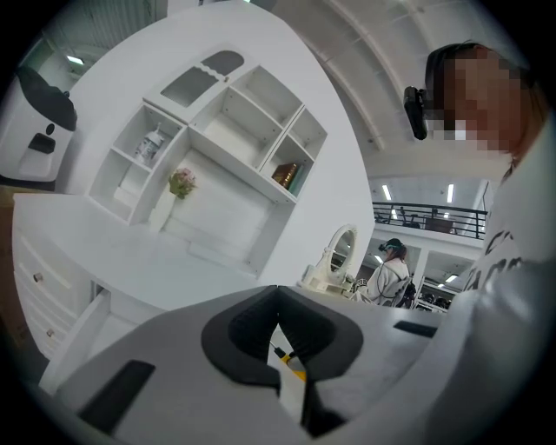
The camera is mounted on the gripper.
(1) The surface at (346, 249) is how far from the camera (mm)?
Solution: 1738 mm
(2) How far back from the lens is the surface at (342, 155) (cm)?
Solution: 140.5 cm
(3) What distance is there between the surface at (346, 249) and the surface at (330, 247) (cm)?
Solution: 49.1 cm
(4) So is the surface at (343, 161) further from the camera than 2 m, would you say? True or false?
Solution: false
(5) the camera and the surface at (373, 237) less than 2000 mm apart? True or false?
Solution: false
